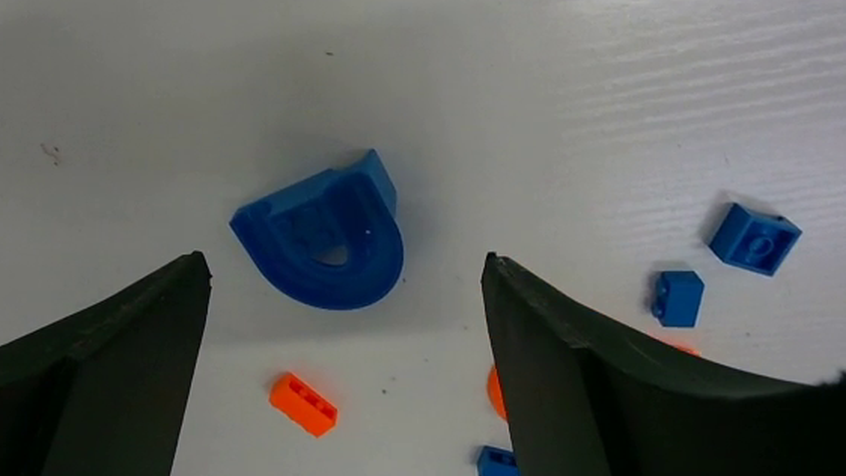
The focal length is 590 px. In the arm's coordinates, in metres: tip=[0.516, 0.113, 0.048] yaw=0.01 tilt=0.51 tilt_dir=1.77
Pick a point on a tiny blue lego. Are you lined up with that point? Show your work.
Tiny blue lego: at (676, 300)
Going straight down, the gripper lands at: (351, 240)
Gap right in the picture ≈ 0.096 m
Gap up in the picture ≈ -0.022 m
Picture right, in the arm's axes = (cos(yaw), sin(yaw)) = (cos(0.01), sin(0.01)) = (1.000, 0.010)
Picture up, in the arm's axes = (-sin(yaw), cos(yaw)) = (-0.010, 1.000)
Move = gap right × picture right + gap up × picture up = 0.096 × (1.000, 0.010) + (-0.022) × (-0.010, 1.000) = (0.096, -0.021) m
New position = tip + move = (0.516, 0.113) + (0.096, -0.021) = (0.612, 0.092) m
Distance to move = √(0.096² + (-0.021)²) = 0.098 m
Lined up (within 0.02 m)? 0.098 ≥ 0.02, so no
